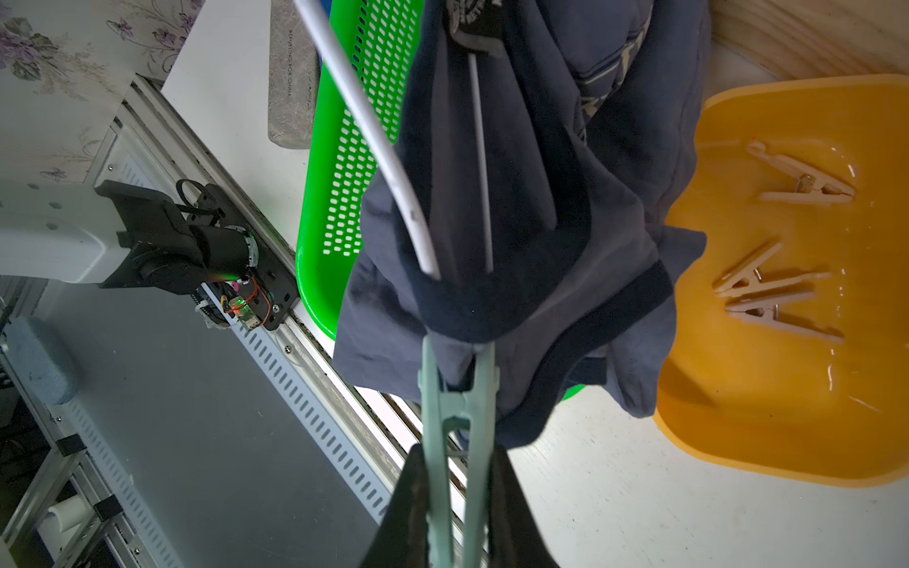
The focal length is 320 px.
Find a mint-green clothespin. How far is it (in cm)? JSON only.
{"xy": [458, 408], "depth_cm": 8.2}
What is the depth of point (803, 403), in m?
0.258
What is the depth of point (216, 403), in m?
0.446
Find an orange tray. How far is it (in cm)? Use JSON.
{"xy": [787, 417], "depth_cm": 26.0}
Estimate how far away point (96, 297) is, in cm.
50.9
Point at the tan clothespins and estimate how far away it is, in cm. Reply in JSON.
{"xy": [768, 318], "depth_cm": 26.0}
